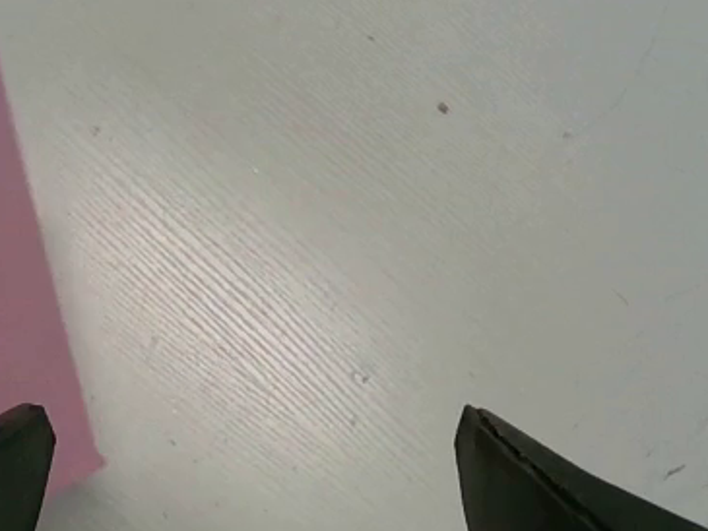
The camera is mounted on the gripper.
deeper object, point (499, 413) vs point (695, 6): Point (695, 6)
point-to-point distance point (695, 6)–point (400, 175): 221 mm
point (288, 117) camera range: 415 mm
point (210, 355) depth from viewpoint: 375 mm
